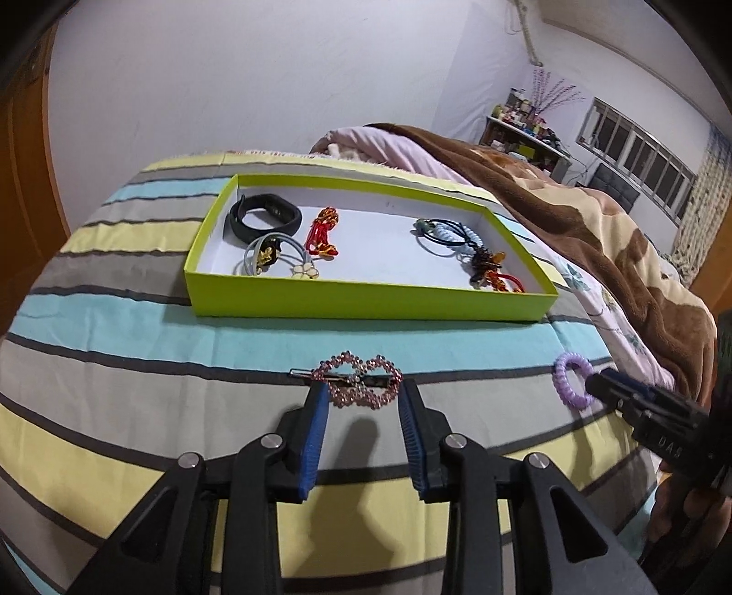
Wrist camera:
The depth offset of the spot at pixel (266,90) relative to the striped bedspread at (137,320) is 720 millimeters.
From where the picture was taken, the shallow lime-green cardboard tray at (366,301) is about 162 millimeters away.
From where the picture was taken, the pink rhinestone double-heart hair clip at (359,382) is about 142 millimeters away.
Out of the spot at pixel (423,106) and the spot at pixel (164,359), the one further from the camera is the spot at pixel (423,106).
From the viewpoint of this photo, the spot at pixel (233,305) is 147 millimeters away.
Relative to the camera, the spot at pixel (328,358) sits at a depth of 152 millimeters.
Ranking the spot at pixel (223,343) and the spot at pixel (395,115) by depth, the farther comes out as the spot at pixel (395,115).
